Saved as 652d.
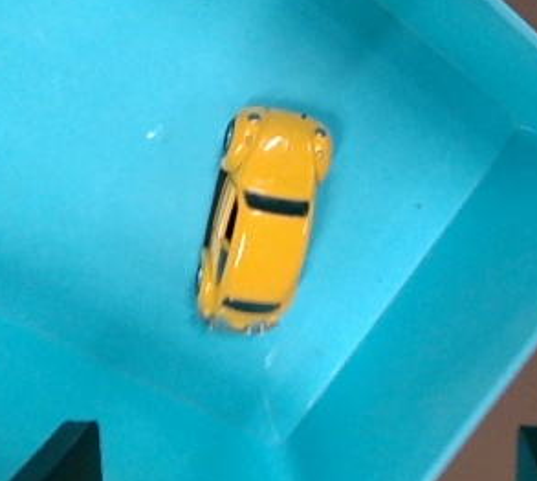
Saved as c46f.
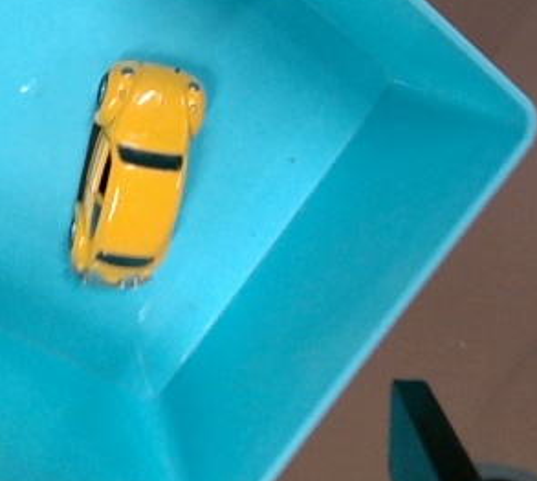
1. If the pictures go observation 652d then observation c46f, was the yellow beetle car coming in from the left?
no
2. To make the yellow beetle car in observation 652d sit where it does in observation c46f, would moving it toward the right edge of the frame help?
no
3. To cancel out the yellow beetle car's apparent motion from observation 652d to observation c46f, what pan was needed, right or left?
left
